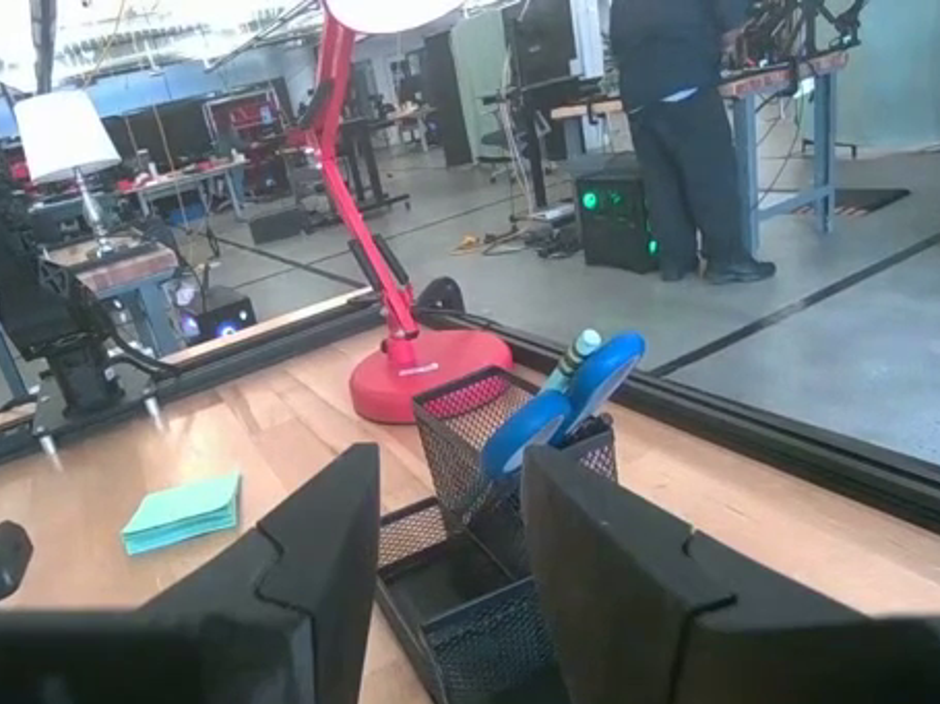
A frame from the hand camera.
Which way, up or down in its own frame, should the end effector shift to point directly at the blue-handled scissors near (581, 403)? down
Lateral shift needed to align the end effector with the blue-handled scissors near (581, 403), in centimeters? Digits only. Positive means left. -5.5
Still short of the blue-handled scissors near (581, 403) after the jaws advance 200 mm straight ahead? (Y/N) N
